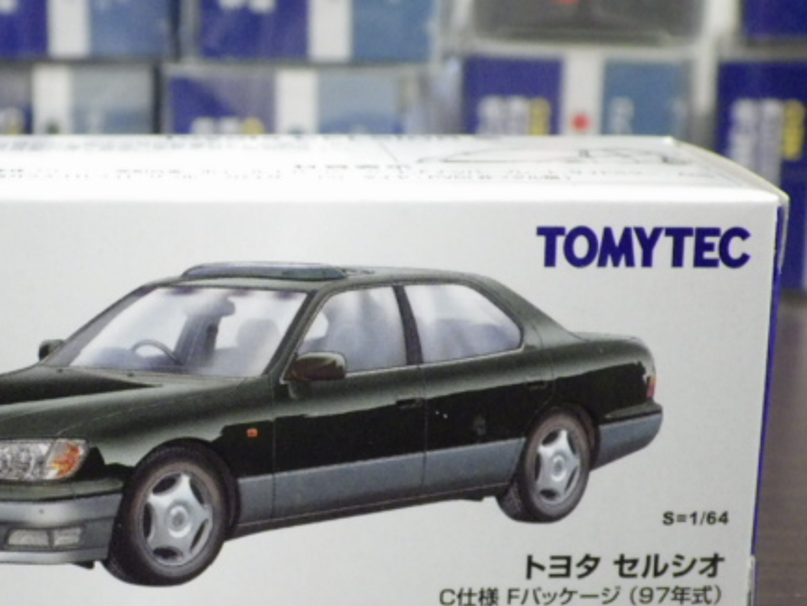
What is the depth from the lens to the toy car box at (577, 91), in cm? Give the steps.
Edges: (461, 88), (692, 93)
Real span across the line of sight ≈ 4.7 cm
Span in pixels = √((692 − 461)² + (93 − 88)²) = 231 px
Focal length ≈ 2030 px
Distance from the camera = focal length × real span / span in pixels = 2030 × 4.7 / 231 = 41.3 cm
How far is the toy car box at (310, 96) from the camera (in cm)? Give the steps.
Edges: (163, 100), (459, 100)
Real span across the line of sight ≈ 5.7 cm
Span in pixels = 459 − 163 = 296 px
Distance from the camera = focal length × real span / span in pixels = 2030 × 5.7 / 296 = 39.1 cm
